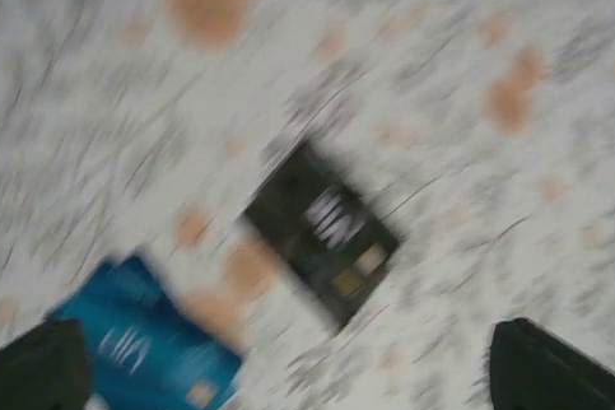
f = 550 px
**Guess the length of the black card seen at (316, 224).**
87 millimeters.

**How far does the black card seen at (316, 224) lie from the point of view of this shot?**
305 millimeters.

